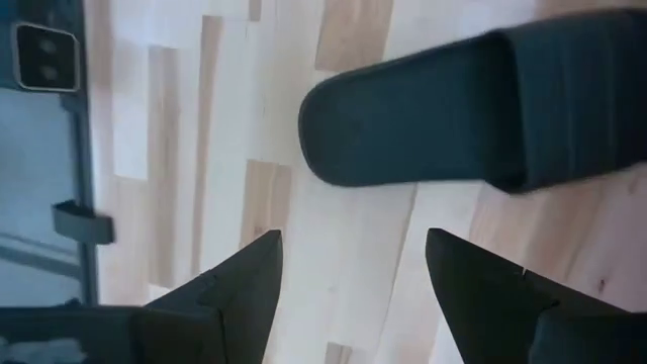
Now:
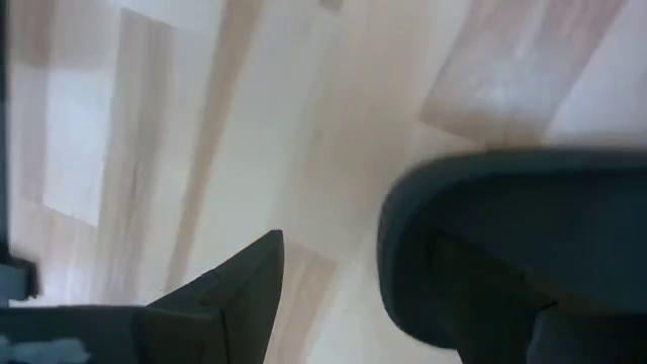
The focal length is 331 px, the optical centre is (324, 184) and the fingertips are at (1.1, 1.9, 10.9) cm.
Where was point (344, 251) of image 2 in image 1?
[293, 158]
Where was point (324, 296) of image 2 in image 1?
[289, 191]
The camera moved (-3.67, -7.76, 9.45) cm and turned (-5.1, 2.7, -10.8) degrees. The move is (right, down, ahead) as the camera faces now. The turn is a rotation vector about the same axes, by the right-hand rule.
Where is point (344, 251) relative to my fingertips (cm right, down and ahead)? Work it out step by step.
In image 1: (293, 158)
Lens distortion: small
Without the rotation = (293, 158) rotated by (5.1, -2.7, 10.8) degrees = (285, 121)
Parallax in y = 121 − 251 = -130 px
Pixels from centre = 121 − 184 = -63 px
Depth = (focal length × move down − pixels from centre × move ahead) ÷ parallax = (331 × (-7.76) − (-63) × 9.45) ÷ (-130) = (-2568.56 − (-595.35)) ÷ (-130) = -1973.21 ÷ (-130) = 15.2 cm
Right of the camera = (x − centre x) × depth ÷ focal length = (344 − 324) × 15.2 ÷ 331 = 0.9 cm
Down from the camera = (y − centre y) × depth ÷ focal length = (251 − 184) × 15.2 ÷ 331 = 3.1 cm
From the fingertips = (right, down, depth) − fingertips = (0.9, 3.1, 15.2) − (1.1, 1.9, 10.9) = (-0.2, 1.2, 4.3) cm
If I closed now, would that point be between the fingertips? no
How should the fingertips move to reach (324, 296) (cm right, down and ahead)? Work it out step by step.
In image 1: (289, 191)
Lens distortion: small
Without the rotation = (289, 191) rotated by (5.1, -2.7, 10.8) degrees = (275, 153)
Parallax in y = 153 − 296 = -143 px
Pixels from centre = 153 − 184 = -31 px
Depth = (focal length × move down − pixels from centre × move ahead) ÷ parallax = (331 × (-7.76) − (-31) × 9.45) ÷ (-143) = (-2568.56 − (-292.95)) ÷ (-143) = -2275.61 ÷ (-143) = 15.9 cm
Right of the camera = (x − centre x) × depth ÷ focal length = (324 − 324) × 15.9 ÷ 331 = 0.0 cm
Down from the camera = (y − centre y) × depth ÷ focal length = (296 − 184) × 15.9 ÷ 331 = 5.4 cm
From the fingertips = (right, down, depth) − fingertips = (0.0, 5.4, 15.9) − (1.1, 1.9, 10.9) = (-1.1, 3.5, 5.0) cm
If I closed now, would that point be between the fingertips? no
